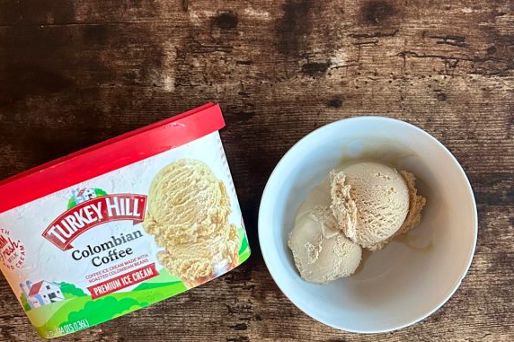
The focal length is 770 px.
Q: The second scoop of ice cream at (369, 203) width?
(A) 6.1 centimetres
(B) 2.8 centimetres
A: (A)
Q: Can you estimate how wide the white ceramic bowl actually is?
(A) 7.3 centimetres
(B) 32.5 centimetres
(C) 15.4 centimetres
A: (C)
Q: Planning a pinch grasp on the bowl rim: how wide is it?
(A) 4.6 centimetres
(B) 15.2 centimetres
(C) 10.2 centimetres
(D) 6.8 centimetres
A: (B)
